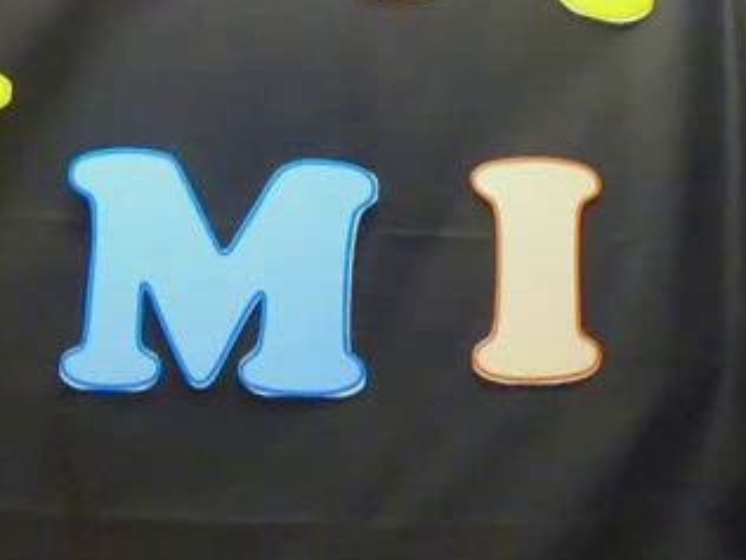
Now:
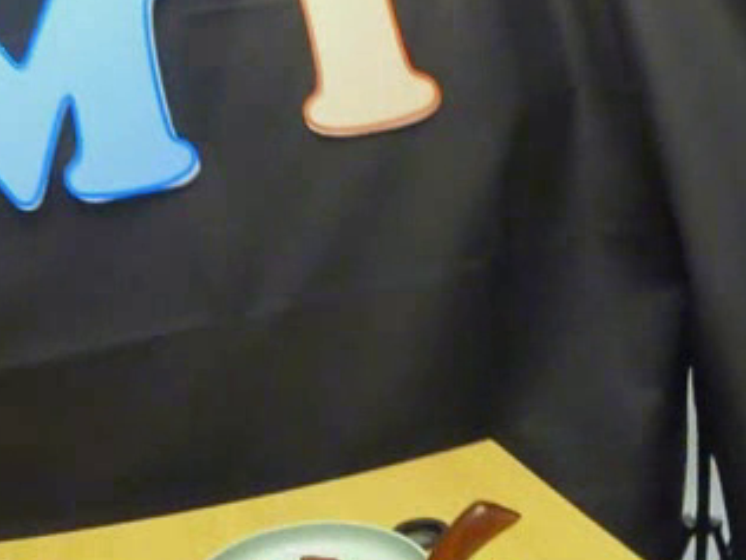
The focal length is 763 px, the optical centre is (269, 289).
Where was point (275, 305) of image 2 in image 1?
[398, 517]
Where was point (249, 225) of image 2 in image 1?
[393, 445]
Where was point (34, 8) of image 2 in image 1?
[248, 197]
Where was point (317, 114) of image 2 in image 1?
[484, 358]
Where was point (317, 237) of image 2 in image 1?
[454, 464]
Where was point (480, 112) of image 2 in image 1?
[631, 381]
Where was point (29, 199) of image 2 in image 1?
[201, 378]
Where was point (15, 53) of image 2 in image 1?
[221, 237]
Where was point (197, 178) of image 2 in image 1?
[358, 393]
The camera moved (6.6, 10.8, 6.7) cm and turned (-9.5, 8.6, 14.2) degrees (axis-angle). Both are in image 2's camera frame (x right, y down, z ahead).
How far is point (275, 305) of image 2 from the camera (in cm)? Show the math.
In image 1: (398, 517)
Lens distortion: too large to triangulate
Depth by eye ~ 82.8 cm
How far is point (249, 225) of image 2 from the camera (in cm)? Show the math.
In image 1: (393, 445)
Lens distortion: too large to triangulate
Depth by eye ~ 81.6 cm
